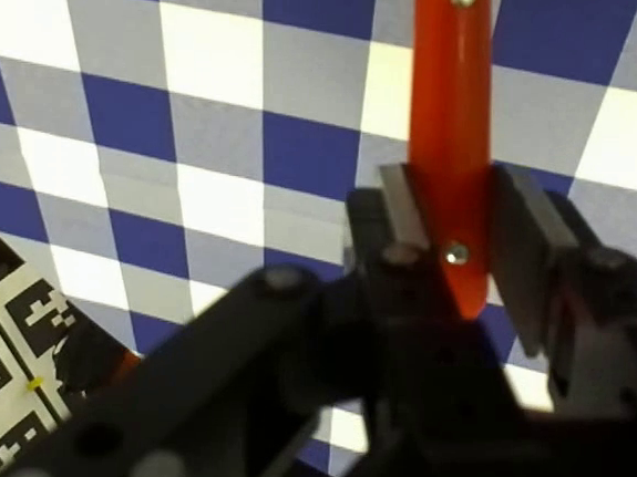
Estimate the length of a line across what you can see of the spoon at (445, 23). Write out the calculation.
True span ≈ 1.5 cm
Endpoints: (414, 23), (492, 24)
Span in pixels = √((492 − 414)² + (24 − 23)²) = 78 px
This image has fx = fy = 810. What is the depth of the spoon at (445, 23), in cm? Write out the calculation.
Depth = focal length × true span / span in pixels = 810 × 1.5 / 78 = 15.6 cm
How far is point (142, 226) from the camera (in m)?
0.408
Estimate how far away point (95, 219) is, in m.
0.417
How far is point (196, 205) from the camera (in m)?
0.383
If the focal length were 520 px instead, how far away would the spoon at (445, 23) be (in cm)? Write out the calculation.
Depth = focal length × true span / span in pixels = 520 × 1.5 / 78 = 10.0 cm
